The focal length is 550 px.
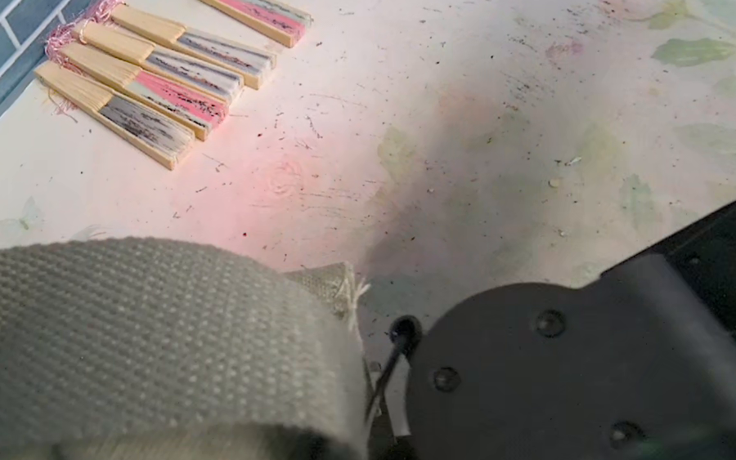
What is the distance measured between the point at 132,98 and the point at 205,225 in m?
0.15

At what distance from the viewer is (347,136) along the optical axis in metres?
0.48

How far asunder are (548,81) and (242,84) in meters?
0.25

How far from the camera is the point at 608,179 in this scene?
0.47 metres

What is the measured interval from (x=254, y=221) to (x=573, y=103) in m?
0.26

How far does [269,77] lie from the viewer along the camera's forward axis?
51.3 centimetres

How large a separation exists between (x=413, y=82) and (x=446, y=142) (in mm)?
64

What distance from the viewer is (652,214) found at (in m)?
0.45

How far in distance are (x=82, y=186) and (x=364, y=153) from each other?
0.812 feet

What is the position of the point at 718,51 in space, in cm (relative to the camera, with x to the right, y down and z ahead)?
(24.6, -12.2, 52.7)

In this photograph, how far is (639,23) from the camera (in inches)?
21.34

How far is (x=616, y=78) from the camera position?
512 millimetres

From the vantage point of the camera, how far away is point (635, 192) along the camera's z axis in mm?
462

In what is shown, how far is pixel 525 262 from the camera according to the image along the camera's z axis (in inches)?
16.97

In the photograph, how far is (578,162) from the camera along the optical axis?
0.47 m

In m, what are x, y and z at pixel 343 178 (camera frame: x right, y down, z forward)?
(-0.024, -0.037, 0.460)

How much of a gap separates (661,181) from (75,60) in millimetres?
502

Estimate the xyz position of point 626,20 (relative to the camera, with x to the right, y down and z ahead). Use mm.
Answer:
(192, -154, 543)
